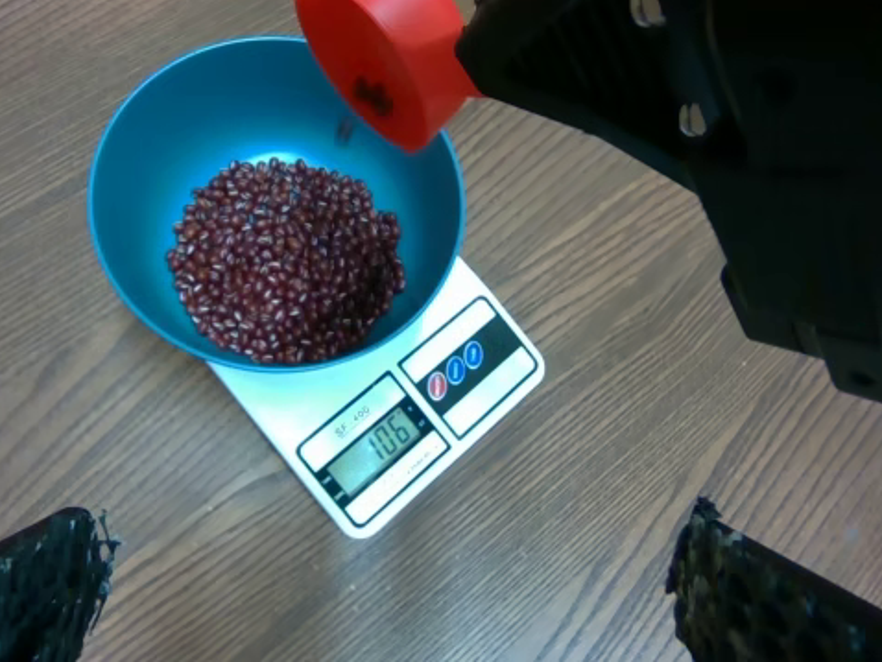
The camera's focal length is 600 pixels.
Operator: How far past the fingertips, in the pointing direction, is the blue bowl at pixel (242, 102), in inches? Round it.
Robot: Around 11 inches to go.
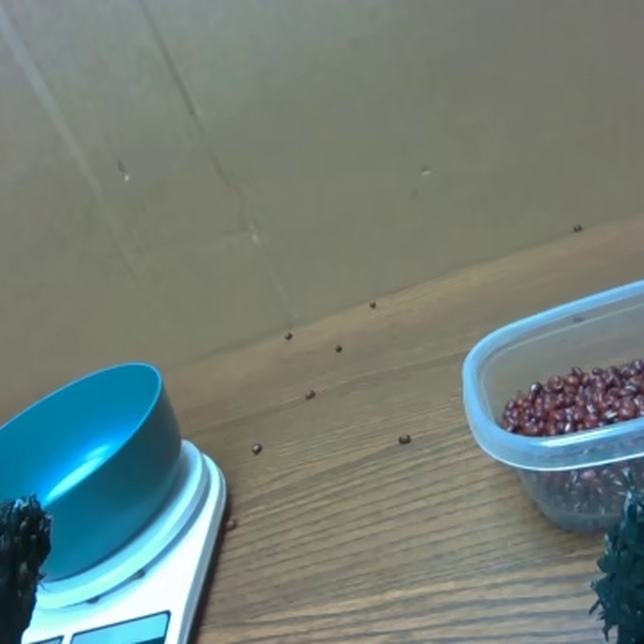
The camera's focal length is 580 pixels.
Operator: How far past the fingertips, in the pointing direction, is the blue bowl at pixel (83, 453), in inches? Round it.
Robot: Around 12 inches to go.
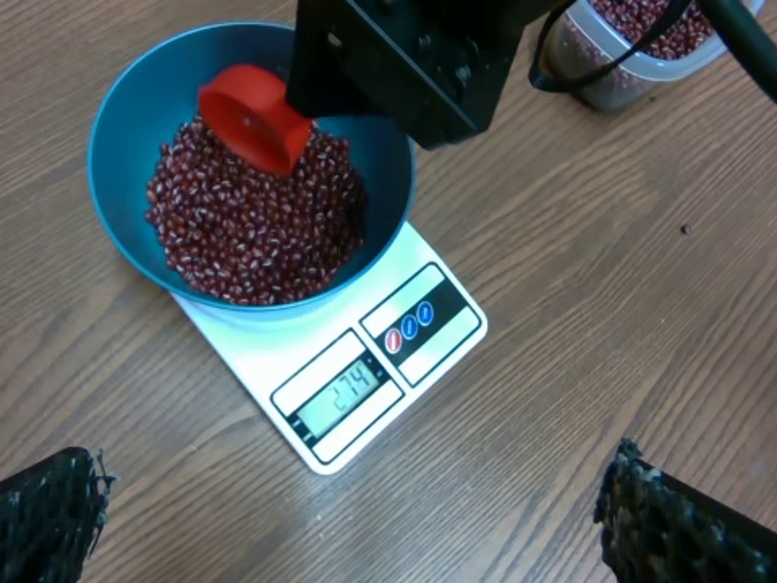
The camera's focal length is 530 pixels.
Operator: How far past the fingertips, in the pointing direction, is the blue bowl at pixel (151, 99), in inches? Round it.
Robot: Around 9 inches to go.
